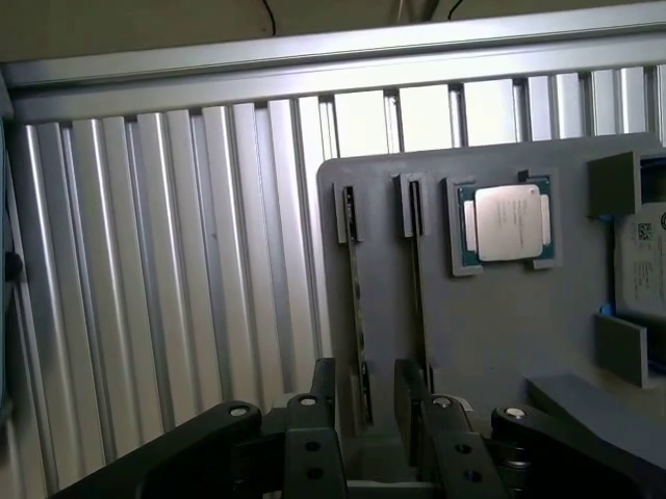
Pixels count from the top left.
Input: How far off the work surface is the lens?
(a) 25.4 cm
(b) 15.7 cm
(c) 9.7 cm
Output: a
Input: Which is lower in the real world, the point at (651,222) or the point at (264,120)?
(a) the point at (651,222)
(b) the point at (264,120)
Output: b
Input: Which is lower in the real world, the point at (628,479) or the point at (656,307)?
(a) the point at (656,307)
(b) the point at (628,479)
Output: a
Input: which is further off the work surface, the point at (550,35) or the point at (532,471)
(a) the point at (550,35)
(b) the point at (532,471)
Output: b
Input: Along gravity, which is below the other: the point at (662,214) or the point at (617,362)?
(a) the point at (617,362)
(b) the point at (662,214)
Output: a
